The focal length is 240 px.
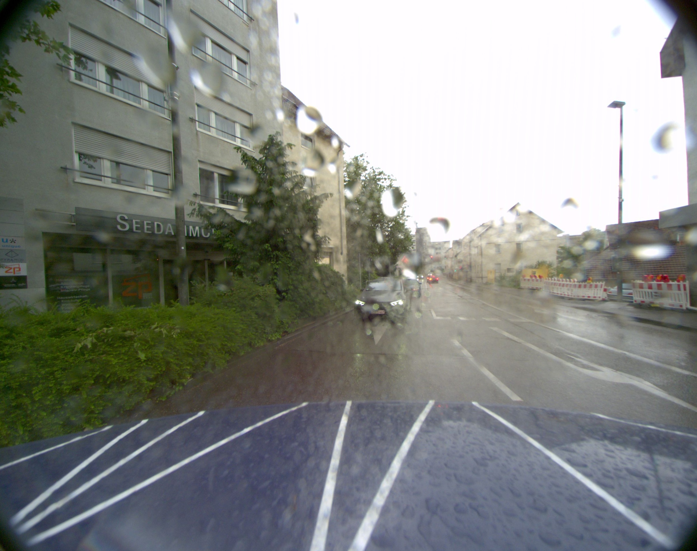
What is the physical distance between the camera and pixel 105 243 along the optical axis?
8491 mm

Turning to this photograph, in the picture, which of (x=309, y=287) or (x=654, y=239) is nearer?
(x=309, y=287)

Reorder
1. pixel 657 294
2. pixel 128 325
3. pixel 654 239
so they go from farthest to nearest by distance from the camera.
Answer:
1. pixel 654 239
2. pixel 657 294
3. pixel 128 325

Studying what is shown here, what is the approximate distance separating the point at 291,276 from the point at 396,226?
74.9 feet

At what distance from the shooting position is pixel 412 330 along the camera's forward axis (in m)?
7.70

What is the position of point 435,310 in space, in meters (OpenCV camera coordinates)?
(4.25, 1.58, 12.13)

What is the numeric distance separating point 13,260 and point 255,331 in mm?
6084

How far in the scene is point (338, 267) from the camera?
58.7 feet

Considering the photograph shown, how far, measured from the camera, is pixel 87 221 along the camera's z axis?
6.53 meters

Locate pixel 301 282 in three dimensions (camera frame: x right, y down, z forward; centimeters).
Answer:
(-146, 13, 736)

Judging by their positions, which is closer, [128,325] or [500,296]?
[128,325]

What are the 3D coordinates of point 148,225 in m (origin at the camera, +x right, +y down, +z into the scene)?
(-6.24, -1.64, 7.58)

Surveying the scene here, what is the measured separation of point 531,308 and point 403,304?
20.0m

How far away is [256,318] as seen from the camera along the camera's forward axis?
5.38m

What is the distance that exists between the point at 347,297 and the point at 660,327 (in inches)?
417

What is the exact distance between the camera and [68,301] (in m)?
8.17

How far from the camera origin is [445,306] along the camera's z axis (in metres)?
13.2

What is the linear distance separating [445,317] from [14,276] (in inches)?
495

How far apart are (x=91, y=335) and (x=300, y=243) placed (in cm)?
476

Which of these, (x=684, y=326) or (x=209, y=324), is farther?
(x=684, y=326)

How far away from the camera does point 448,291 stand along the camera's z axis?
25058mm

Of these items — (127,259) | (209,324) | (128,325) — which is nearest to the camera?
(128,325)

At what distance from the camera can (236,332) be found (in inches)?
192
